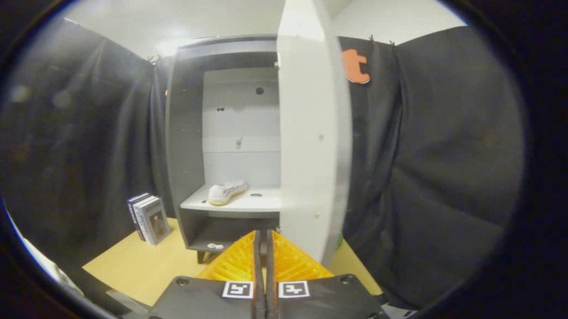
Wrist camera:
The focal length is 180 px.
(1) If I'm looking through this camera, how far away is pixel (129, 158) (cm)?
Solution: 76.3
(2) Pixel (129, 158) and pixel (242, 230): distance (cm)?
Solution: 80.7
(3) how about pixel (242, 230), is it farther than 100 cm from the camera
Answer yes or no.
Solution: No.
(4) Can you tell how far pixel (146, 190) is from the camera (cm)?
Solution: 85.8
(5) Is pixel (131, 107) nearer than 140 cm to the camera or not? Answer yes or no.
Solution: Yes.
